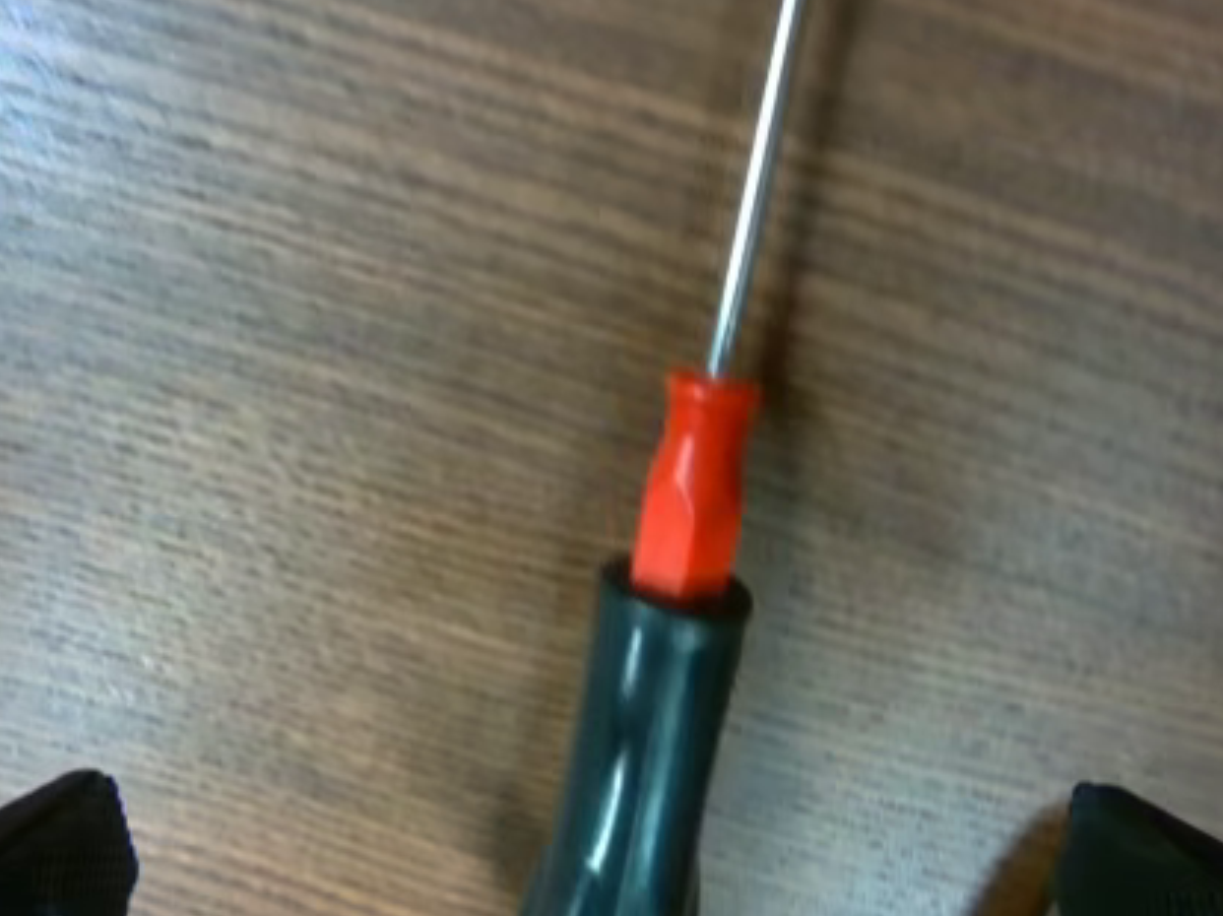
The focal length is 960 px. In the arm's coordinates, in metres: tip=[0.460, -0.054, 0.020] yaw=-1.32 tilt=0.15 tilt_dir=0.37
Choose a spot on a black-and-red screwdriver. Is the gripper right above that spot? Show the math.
Black-and-red screwdriver: pixel (610, 911)
Where the gripper would land: (592, 749)
Offset right in the picture ≈ 0.002 m
Offset up in the picture ≈ -0.020 m
Picture right, in the arm's axes = (cos(yaw), sin(yaw)) = (cos(-1.32), sin(-1.32)) = (0.248, -0.969)
Picture up, in the arm's axes = (-sin(yaw), cos(yaw)) = (0.969, 0.248)
Move = offset right · picture right + offset up · picture up = 0.002 · (0.248, -0.969) + (-0.020) · (0.969, 0.248) = (-0.019, -0.007) m
New position = tip + move = (0.460, -0.054) + (-0.019, -0.007) = (0.441, -0.061) m
Distance to move = √((-0.019)² + (-0.007)²) = 0.02025 m
Lined up (within 0.02 m)? 0.02025 ≥ 0.02, so no
